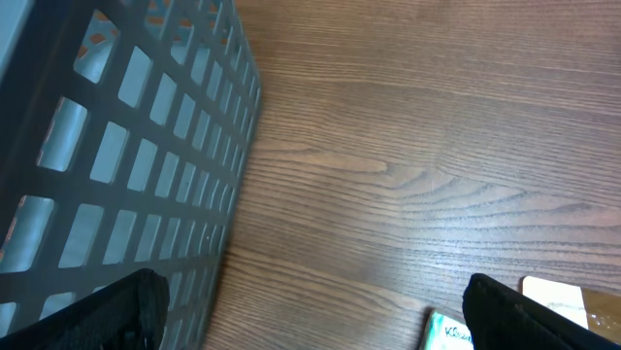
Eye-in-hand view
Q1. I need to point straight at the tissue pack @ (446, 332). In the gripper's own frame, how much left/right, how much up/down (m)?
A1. 0.114 metres to the right, then 0.160 metres down.

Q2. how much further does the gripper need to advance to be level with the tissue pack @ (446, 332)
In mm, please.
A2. Around 107 millimetres.

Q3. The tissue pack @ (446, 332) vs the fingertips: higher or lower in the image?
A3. Lower.

